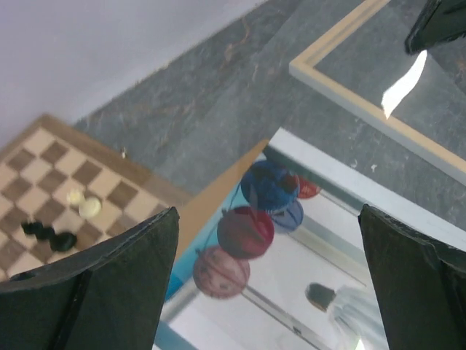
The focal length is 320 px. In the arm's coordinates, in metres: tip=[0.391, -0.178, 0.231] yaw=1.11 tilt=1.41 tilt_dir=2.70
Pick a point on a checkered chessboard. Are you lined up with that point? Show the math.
Checkered chessboard: pixel (19, 193)
Going straight down, the gripper lands at: (293, 292)
Offset right in the picture ~ -0.328 m
Offset up in the picture ~ 0.115 m
Picture right, in the arm's axes = (cos(yaw), sin(yaw)) = (cos(1.11), sin(1.11)) = (0.445, 0.896)
Picture up, in the arm's axes = (-sin(yaw), cos(yaw)) = (-0.896, 0.445)
Move = offset right * picture right + offset up * picture up = -0.328 * (0.445, 0.896) + 0.115 * (-0.896, 0.445) = (-0.249, -0.243) m
New position = tip + move = (0.391, -0.178) + (-0.249, -0.243) = (0.142, -0.421) m
Distance to move = sqrt((-0.249)**2 + (-0.243)**2) = 0.348 m
Lined up (within 0.02 m)? 0.348 >= 0.02, so no
